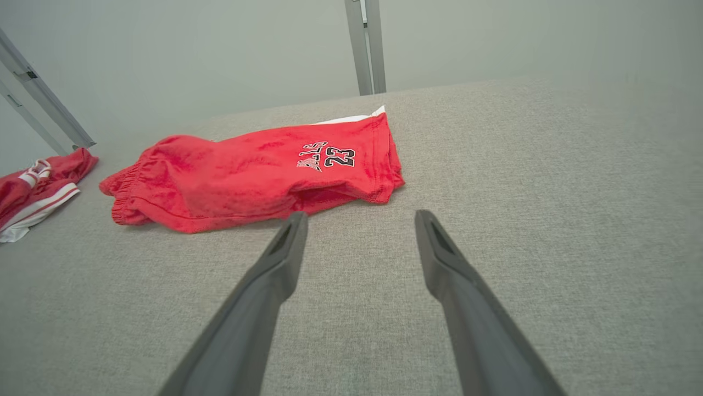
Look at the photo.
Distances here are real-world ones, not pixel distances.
Input: How much distance lies between point (202, 44) and point (482, 28), point to point? Reply in plain English.
Output: Between point (202, 44) and point (482, 28), the distance is 714 millimeters.
Input: Calculate the distance from point (307, 315) to point (72, 93). Reply in plain English.
Output: The Euclidean distance from point (307, 315) to point (72, 93) measures 1138 millimeters.
Input: Please determine whether point (310, 27) is closer to the camera than point (307, 315).
Output: Nope.
